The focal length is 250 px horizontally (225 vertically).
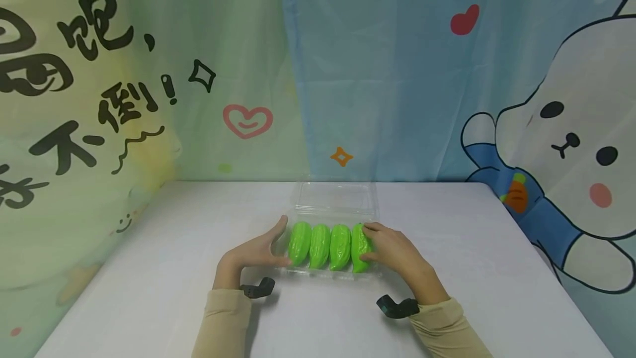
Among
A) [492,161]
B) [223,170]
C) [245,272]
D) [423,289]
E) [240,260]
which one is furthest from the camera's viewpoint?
[223,170]

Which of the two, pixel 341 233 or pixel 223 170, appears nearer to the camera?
pixel 341 233

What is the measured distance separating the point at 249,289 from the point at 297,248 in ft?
0.431

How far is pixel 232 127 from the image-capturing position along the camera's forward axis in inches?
24.96

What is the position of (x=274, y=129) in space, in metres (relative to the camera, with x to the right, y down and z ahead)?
(-0.093, -0.147, 0.650)

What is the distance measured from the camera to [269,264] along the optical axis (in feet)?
1.554

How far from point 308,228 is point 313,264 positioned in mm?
93

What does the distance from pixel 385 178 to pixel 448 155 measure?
18.2 centimetres

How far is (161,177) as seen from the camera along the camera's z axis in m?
0.740

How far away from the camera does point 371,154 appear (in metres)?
0.671

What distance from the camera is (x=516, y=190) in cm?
67.4

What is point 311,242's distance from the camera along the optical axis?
0.545 meters

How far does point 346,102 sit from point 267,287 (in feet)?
1.531

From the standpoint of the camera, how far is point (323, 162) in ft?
2.349

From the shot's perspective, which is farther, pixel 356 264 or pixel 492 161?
pixel 492 161

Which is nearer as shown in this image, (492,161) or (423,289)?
(423,289)

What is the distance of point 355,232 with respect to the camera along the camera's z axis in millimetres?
552

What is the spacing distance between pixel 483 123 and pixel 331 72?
39.7cm

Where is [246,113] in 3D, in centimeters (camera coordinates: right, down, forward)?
(-15.6, -18.0, 60.5)

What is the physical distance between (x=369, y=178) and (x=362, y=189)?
0.145 feet

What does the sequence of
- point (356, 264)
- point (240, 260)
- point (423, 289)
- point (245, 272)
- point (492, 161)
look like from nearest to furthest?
point (423, 289) → point (240, 260) → point (356, 264) → point (245, 272) → point (492, 161)

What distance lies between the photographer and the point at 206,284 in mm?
519

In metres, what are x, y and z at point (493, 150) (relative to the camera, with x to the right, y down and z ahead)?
(0.454, -0.079, 0.606)
